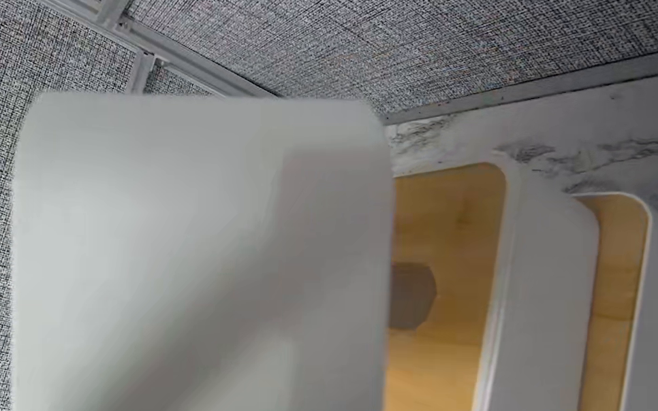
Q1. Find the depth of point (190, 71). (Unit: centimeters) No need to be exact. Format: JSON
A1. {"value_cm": 83}

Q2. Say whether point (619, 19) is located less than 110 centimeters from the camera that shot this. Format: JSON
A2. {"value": true}

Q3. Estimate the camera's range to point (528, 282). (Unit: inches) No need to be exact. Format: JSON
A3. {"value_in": 8}

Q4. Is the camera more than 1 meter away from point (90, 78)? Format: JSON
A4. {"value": false}

